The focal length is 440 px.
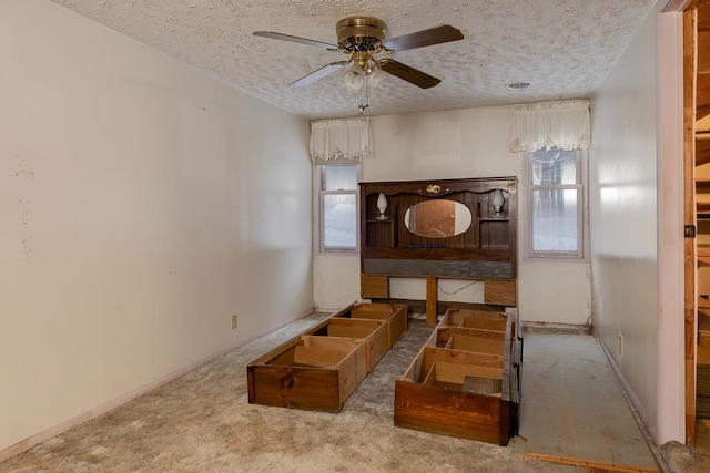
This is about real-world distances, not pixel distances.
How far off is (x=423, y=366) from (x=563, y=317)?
2.57 m

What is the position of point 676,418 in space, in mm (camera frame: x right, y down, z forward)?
(1562, 885, 2156)

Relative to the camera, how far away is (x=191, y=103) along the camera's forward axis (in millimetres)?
3473

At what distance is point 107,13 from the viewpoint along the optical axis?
2.58 metres

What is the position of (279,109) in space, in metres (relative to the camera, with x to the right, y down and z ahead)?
(-0.81, -1.37, 4.75)

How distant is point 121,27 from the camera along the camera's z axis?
2764 millimetres

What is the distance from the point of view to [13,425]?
2211 mm

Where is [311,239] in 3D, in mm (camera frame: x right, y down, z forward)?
(-545, 41, 5512)

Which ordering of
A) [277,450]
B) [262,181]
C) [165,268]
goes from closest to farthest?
[277,450], [165,268], [262,181]

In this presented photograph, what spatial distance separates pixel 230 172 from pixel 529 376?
296 cm

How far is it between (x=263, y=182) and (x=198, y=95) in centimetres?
114

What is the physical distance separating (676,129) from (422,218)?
3.02 metres

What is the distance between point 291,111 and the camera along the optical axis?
16.1ft

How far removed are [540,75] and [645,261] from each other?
2016 millimetres

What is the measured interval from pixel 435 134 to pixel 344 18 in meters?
2.62

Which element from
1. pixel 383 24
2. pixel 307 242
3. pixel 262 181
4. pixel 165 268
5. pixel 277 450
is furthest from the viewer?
pixel 307 242

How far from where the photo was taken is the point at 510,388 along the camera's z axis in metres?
2.36

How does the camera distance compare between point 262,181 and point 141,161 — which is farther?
point 262,181

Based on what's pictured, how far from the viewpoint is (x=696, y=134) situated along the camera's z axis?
2322mm

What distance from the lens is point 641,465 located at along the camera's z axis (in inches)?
80.9

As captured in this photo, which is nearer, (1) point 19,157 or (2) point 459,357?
(1) point 19,157

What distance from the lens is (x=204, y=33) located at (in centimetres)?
287

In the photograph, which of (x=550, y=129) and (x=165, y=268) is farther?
(x=550, y=129)
